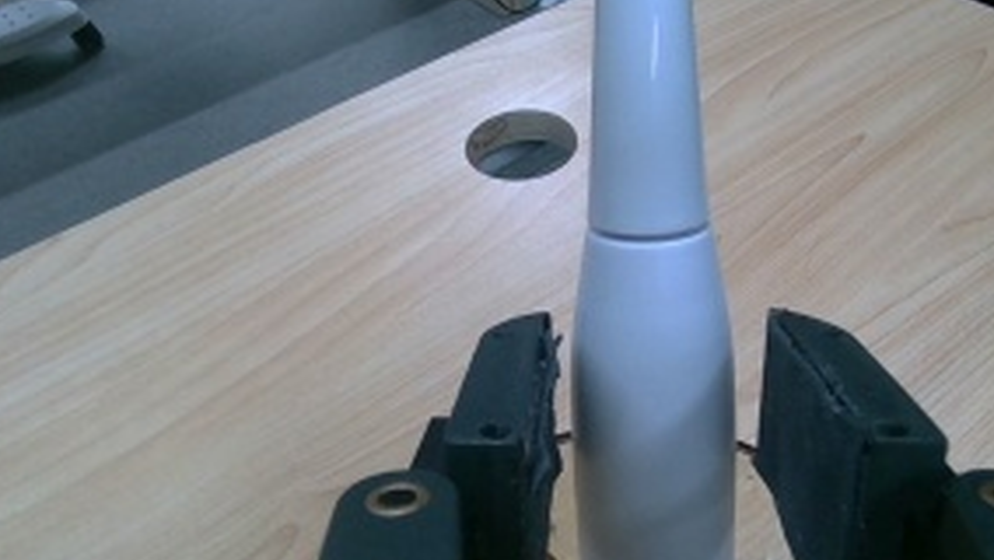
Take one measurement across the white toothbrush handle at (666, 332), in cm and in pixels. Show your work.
Physical span ≈ 1.9 cm
Endpoints: (575, 332), (729, 332)
Span in the image = 729 - 575 = 154 px
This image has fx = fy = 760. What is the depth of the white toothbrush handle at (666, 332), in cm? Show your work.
Depth = focal length × physical span / span in the image = 760 × 1.9 / 154 = 9.4 cm
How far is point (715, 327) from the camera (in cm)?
9.4
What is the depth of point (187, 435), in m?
0.25
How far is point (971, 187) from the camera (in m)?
0.30
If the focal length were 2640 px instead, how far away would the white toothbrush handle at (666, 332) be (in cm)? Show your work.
Depth = focal length × physical span / span in the image = 2640 × 1.9 / 154 = 32.6 cm
